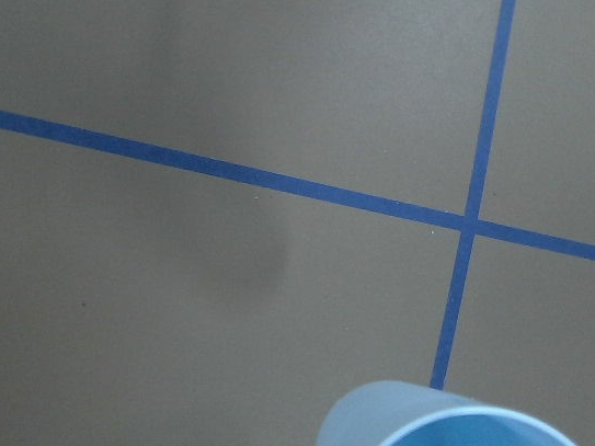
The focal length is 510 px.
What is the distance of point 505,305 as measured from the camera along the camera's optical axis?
1.123 ft

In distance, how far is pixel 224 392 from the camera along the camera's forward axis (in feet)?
1.009

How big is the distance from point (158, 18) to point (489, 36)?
210mm

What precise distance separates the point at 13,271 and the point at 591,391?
38.3 centimetres

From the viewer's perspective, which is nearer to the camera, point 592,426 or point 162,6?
point 162,6

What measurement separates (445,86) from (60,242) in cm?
25.6

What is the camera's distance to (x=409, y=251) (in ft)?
1.080

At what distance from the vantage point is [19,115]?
0.285 metres

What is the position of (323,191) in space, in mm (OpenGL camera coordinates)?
(16, 20, -318)

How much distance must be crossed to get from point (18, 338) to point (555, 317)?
13.44 inches

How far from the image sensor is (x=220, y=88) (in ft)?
1.003

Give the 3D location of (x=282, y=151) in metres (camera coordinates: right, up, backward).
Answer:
(-0.009, 0.044, -0.313)

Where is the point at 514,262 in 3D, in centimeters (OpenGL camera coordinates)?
(14.5, -2.6, -34.3)

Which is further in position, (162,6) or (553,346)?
(553,346)

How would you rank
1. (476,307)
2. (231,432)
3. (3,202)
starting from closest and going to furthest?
(3,202)
(231,432)
(476,307)

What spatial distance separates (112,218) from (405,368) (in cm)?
20.6

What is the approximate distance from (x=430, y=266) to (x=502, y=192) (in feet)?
0.230

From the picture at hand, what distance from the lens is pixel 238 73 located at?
308 millimetres

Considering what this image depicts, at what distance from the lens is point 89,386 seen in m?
0.293

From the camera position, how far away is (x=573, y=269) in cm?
35.1

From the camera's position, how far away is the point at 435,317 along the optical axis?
13.11 inches

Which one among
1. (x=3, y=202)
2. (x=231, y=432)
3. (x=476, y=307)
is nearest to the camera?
(x=3, y=202)

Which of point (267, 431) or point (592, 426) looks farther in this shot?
point (592, 426)
